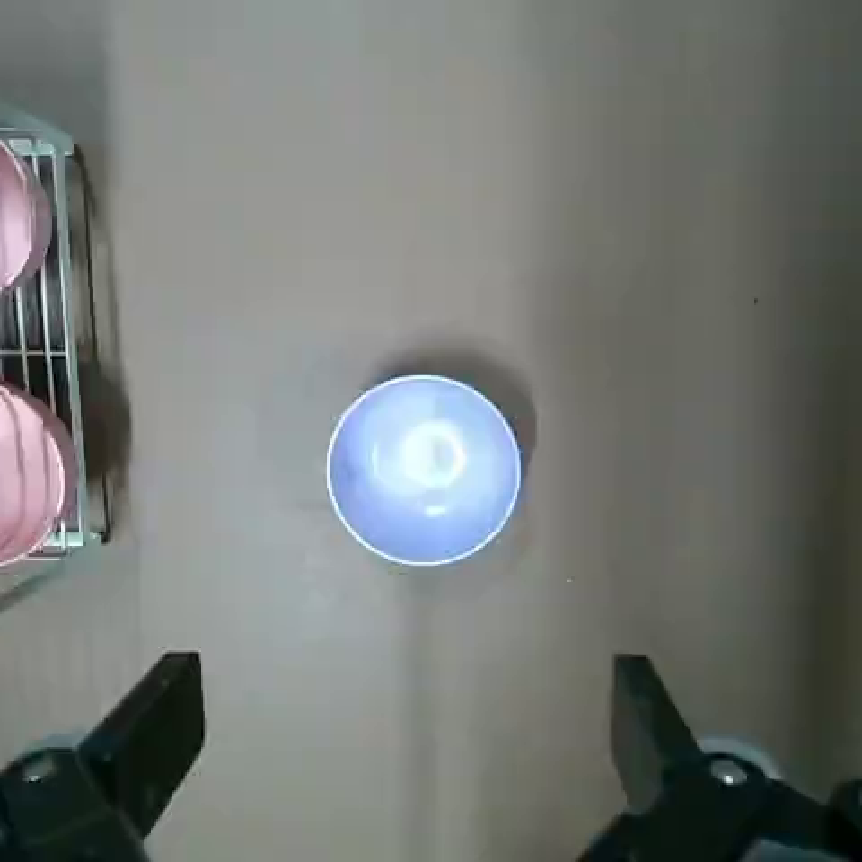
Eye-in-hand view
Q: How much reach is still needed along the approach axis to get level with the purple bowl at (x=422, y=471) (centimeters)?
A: Roughly 38.1 centimeters ahead of the tips.
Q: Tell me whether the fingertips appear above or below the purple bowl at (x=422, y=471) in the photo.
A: The fingertips appear below the purple bowl at (x=422, y=471) in the photo.
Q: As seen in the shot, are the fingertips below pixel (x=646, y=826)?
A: No.
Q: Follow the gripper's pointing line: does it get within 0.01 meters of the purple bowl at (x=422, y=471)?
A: no
